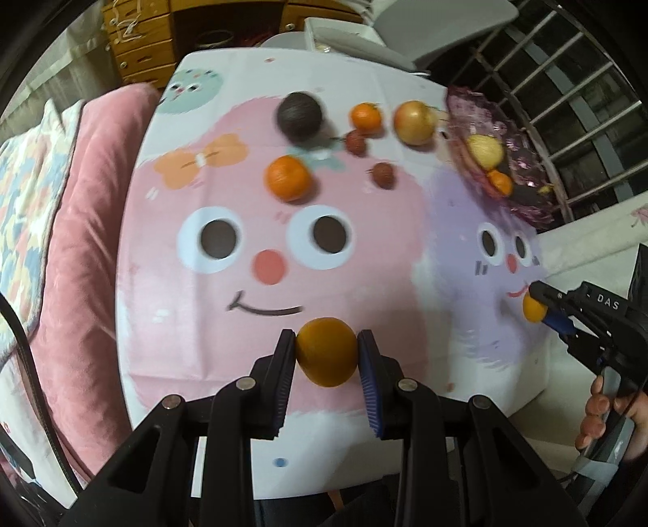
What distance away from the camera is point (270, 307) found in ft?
0.75

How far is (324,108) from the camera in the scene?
0.29m

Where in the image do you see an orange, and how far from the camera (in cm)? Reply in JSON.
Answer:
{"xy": [326, 351], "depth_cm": 10.9}

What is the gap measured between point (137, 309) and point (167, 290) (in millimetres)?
40

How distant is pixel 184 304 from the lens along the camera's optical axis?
21.1 cm

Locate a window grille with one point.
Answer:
[566,101]

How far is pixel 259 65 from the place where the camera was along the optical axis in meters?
0.28

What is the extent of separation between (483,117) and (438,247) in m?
0.32

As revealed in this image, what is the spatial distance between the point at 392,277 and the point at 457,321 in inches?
4.22

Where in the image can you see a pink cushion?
(77, 251)

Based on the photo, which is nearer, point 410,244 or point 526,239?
point 410,244

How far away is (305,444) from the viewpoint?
0.21 m

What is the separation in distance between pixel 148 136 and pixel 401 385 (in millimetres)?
365

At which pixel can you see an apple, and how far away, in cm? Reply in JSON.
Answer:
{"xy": [414, 123], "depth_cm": 26.1}

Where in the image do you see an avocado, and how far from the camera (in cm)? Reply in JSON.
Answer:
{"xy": [299, 118], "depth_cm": 22.2}

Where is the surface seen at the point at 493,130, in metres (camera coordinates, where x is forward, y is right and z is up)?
(0.343, 0.336, 0.284)

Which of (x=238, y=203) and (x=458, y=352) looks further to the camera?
(x=458, y=352)

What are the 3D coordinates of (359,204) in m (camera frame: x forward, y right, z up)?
(0.270, 0.041, 0.078)

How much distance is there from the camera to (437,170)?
31.3 centimetres

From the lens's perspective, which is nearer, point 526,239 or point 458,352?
point 458,352

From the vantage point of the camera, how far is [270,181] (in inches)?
8.84

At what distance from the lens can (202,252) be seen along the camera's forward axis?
223 millimetres
